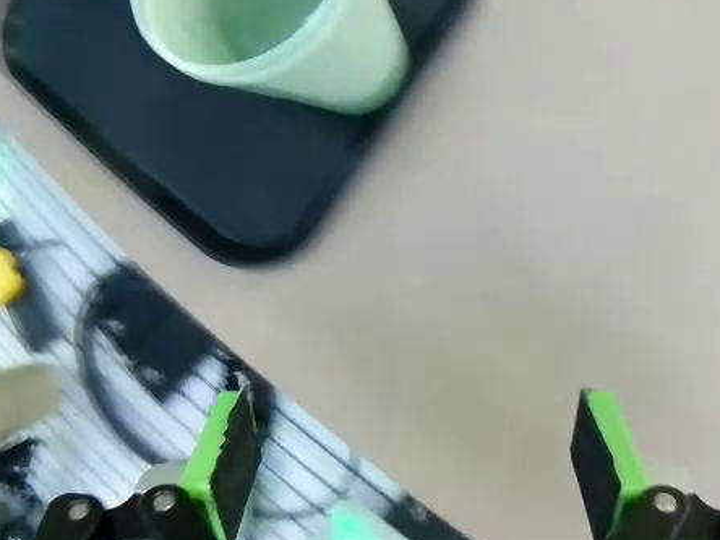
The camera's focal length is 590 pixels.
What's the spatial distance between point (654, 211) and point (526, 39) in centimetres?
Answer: ~12.5 cm
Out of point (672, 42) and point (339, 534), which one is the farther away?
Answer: point (339, 534)
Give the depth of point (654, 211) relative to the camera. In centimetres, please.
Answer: ~30.8 cm
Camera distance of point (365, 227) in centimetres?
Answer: ~35.3 cm
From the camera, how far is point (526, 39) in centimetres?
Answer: ~31.3 cm
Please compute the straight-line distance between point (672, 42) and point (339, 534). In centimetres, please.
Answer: ~51.1 cm
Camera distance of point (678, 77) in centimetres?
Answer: ~29.3 cm
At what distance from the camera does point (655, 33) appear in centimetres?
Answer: ~29.3 cm
